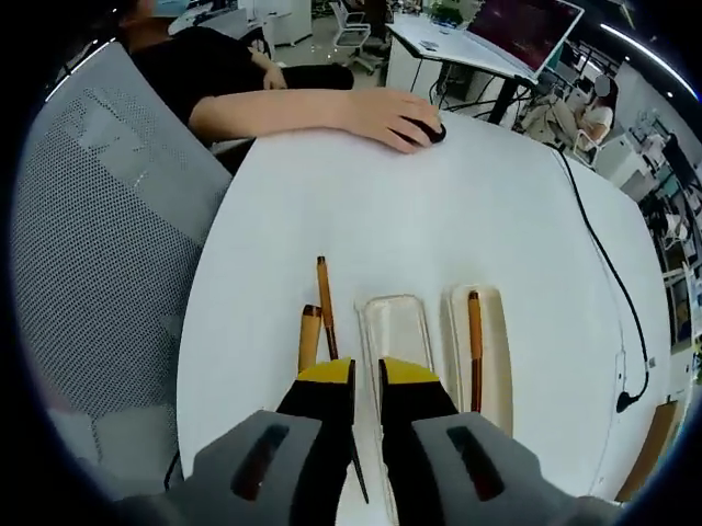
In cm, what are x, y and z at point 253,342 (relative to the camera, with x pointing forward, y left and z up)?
(16.9, 9.1, -7.3)

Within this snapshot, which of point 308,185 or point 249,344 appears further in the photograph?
point 308,185

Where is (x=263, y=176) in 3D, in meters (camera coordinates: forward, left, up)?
(0.249, 0.119, 0.095)

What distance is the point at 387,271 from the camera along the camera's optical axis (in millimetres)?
204

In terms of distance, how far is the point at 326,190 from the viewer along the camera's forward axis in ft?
0.794

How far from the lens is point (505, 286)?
0.666 ft

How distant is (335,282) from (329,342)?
0.052 meters

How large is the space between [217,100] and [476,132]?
425 millimetres

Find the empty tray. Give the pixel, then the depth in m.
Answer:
(397, 334), 0.179 m

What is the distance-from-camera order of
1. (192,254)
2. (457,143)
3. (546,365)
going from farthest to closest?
(457,143), (192,254), (546,365)

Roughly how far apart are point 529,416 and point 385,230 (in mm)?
247

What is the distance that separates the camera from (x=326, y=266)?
0.200m

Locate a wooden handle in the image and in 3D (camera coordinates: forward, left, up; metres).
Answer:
(308, 334), at (0.171, 0.042, -0.062)

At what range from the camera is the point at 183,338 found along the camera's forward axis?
0.531 feet

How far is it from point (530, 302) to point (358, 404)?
0.648 ft

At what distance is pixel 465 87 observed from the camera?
66.30 inches

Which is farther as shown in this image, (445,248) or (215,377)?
(445,248)

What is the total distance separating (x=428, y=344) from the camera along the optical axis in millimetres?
175

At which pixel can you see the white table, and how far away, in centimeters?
[328,186], 24.4 centimeters

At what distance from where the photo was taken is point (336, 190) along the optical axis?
242 mm
